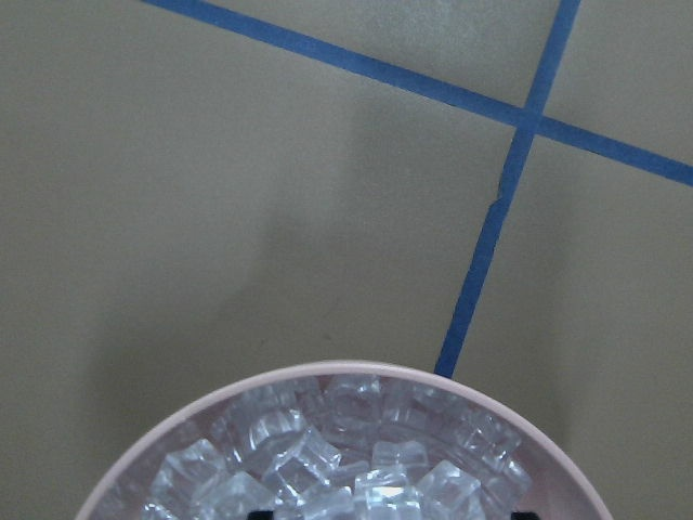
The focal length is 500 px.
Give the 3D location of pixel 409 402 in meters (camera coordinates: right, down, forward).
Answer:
(0.025, 0.059, 0.205)

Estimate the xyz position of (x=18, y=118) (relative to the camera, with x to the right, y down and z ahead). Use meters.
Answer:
(-0.168, -0.071, 0.255)

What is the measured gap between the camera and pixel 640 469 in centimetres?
26.4

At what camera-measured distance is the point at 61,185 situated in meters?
0.256

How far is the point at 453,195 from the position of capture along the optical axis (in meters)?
0.259

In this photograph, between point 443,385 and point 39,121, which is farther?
point 39,121

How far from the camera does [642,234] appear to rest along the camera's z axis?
26.1cm

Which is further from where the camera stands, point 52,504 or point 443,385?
point 52,504

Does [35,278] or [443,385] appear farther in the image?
[35,278]

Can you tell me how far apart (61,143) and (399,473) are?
0.229 meters

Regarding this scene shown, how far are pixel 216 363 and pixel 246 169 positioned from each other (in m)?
0.101

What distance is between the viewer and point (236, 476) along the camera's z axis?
20.6 centimetres

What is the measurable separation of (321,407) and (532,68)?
198 mm

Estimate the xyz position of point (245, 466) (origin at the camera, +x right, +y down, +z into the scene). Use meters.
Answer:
(-0.042, 0.085, 0.205)

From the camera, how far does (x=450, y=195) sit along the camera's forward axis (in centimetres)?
25.9

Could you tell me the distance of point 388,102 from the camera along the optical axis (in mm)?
257

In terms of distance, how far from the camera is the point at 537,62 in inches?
10.13

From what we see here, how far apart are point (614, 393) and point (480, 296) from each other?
0.288ft

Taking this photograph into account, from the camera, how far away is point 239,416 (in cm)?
20.1

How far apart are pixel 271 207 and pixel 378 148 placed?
0.063 metres

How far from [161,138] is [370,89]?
11.0cm
